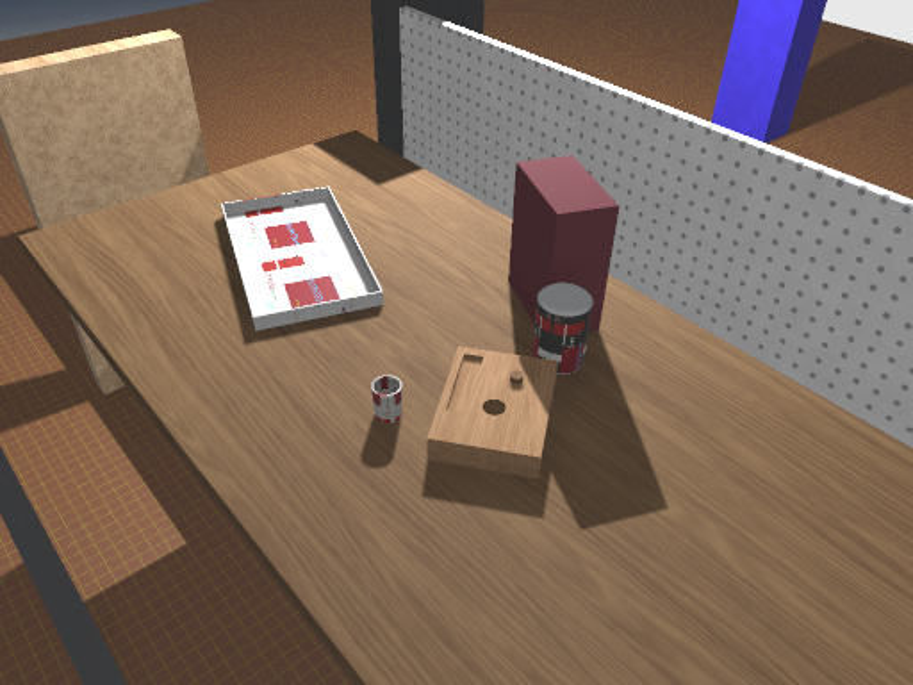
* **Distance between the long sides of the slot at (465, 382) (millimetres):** 27
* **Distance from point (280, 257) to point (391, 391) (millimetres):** 408
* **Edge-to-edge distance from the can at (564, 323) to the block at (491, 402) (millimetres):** 10
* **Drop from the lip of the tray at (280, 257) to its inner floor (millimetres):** 23
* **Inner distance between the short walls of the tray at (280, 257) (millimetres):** 353
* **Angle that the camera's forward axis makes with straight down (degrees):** 51
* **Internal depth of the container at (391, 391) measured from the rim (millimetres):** 42
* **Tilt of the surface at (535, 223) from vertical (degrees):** 0
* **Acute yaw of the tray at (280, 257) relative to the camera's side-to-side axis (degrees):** 70
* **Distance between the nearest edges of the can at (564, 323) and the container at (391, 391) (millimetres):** 203
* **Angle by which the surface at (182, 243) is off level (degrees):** 0
